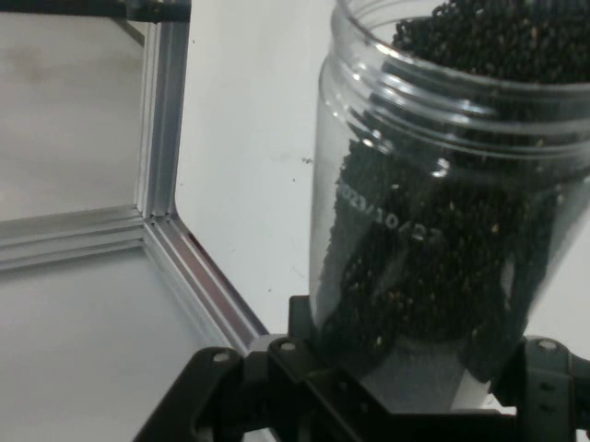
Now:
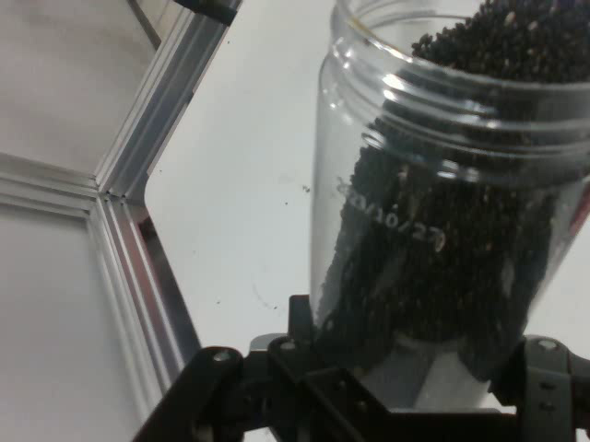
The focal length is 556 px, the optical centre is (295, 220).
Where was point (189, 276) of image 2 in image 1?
[238, 274]
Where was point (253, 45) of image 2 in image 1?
[215, 36]
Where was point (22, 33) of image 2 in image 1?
[30, 94]
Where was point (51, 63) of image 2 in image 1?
[65, 112]
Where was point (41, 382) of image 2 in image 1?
[149, 408]
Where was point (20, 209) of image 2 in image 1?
[81, 258]
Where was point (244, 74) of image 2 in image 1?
[217, 67]
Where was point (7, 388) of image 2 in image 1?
[121, 422]
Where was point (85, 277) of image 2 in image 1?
[158, 300]
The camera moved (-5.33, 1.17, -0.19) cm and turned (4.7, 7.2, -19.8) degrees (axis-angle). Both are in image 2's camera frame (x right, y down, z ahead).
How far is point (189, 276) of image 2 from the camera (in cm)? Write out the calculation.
Same point in image 1: (238, 274)
Lens distortion: small
Without the rotation = (238, 274) rotated by (-4.7, -7.2, 19.8) degrees = (143, 286)
Disparity in x = 143 - 189 = -46 px
Pixels from centre = 143 - 295 = -152 px
Depth = (focal length * move right - pixels from centre * move ahead) / disparity = (556 * (-5.33) - (-152) * (-0.19)) / (-46) = (-2963.48 - 28.88) / (-46) = -2992.36 / (-46) = 65.1 cm
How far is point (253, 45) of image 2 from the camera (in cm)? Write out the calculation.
Same point in image 1: (215, 36)
Lens distortion: small
Without the rotation = (215, 36) rotated by (-4.7, -7.2, 19.8) degrees = (206, 54)
Disparity in x = 206 - 253 = -47 px
Pixels from centre = 206 - 295 = -89 px
Depth = (focal length * move right - pixels from centre * move ahead) / disparity = (556 * (-5.33) - (-89) * (-0.19)) / (-47) = (-2963.48 - 16.91) / (-47) = -2980.39 / (-47) = 63.4 cm
